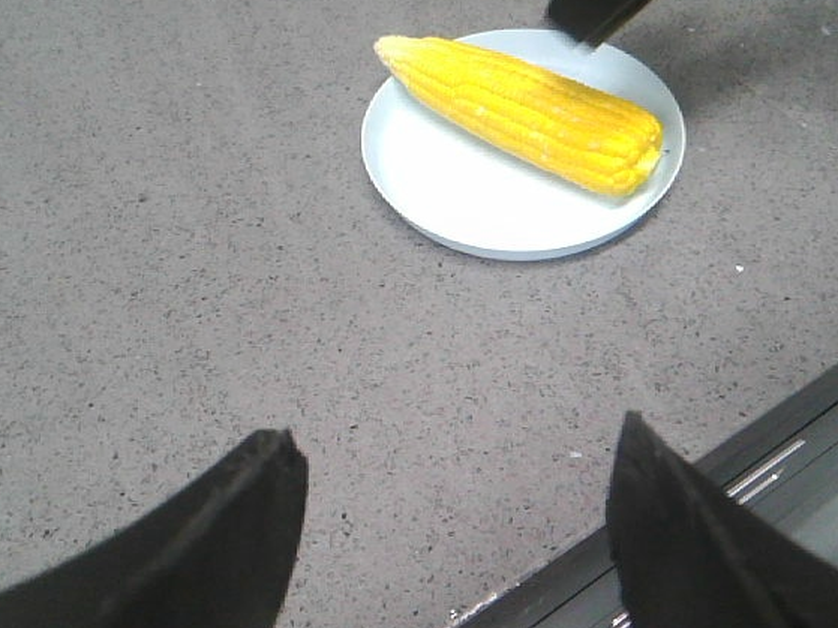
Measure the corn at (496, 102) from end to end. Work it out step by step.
Real size ≈ 17.5 cm
Edges: (379, 57), (655, 163)
Size in pixels = √((655 − 379)² + (163 − 57)²) = 296 px
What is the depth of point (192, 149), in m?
0.449
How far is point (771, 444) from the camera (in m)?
0.361
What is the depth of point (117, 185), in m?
0.435
